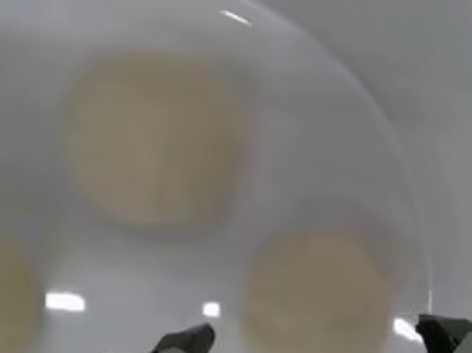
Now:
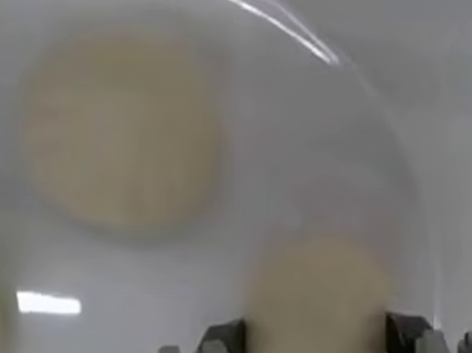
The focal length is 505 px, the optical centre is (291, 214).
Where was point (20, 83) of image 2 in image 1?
[62, 93]
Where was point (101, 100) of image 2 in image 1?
[132, 110]
